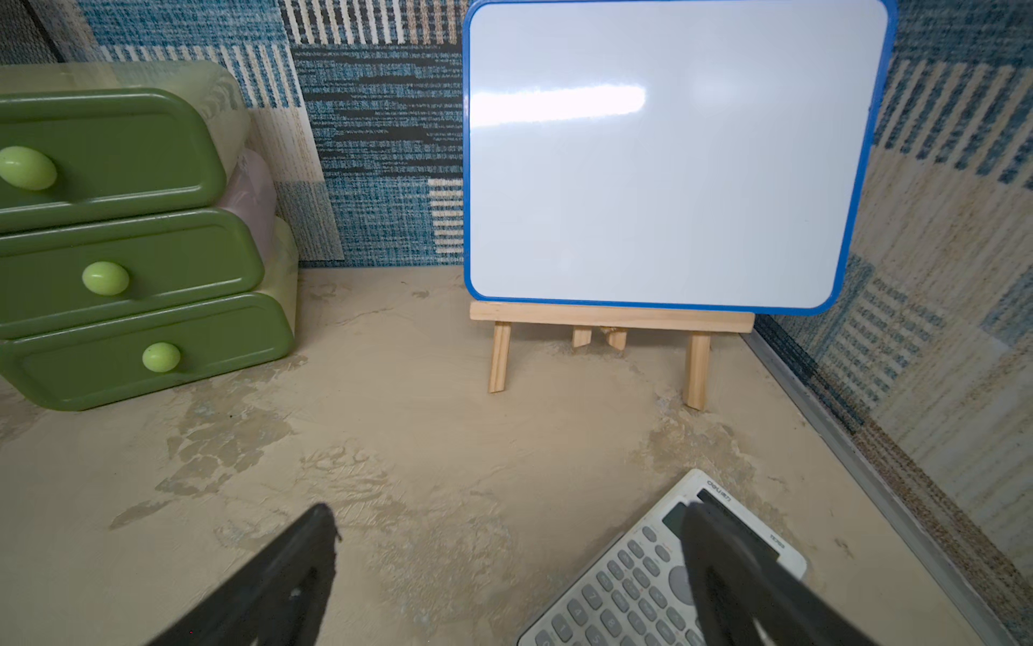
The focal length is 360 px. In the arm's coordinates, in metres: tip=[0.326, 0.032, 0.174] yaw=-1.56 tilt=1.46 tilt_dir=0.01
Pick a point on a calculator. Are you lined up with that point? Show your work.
Calculator: pixel (625, 588)
Spot straight below the gripper: below the image
Error right in the image ≈ 0.065 m
Error up in the image ≈ 0.046 m
Image right, in the arm's axes = (cos(yaw), sin(yaw)) = (cos(-1.56), sin(-1.56)) = (0.011, -1.000)
Image up, in the arm's axes = (-sin(yaw), cos(yaw)) = (1.000, 0.011)
Move = error right * image right + error up * image up = 0.065 * (0.011, -1.000) + 0.046 * (1.000, 0.011) = (0.047, -0.064) m
Target = tip + move = (0.326, 0.032) + (0.047, -0.064) = (0.373, -0.032) m
Length of the move = sqrt(0.047^2 + (-0.064)^2) = 0.079 m
Lined up (within 0.02 m)? 0.079 >= 0.02, so no
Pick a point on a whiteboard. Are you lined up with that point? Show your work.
Whiteboard: pixel (665, 157)
Spot straight below the gripper: below the image
Error right in the image ≈ 0.117 m
Error up in the image ≈ 0.243 m
Image right, in the arm's axes = (cos(yaw), sin(yaw)) = (cos(-1.56), sin(-1.56)) = (0.011, -1.000)
Image up, in the arm's axes = (-sin(yaw), cos(yaw)) = (1.000, 0.011)
Move = error right * image right + error up * image up = 0.117 * (0.011, -1.000) + 0.243 * (1.000, 0.011) = (0.244, -0.114) m
Target = tip + move = (0.326, 0.032) + (0.244, -0.114) = (0.570, -0.082) m
Length of the move = sqrt(0.244^2 + (-0.114)^2) = 0.269 m
Lined up (within 0.02 m)? 0.269 >= 0.02, so no
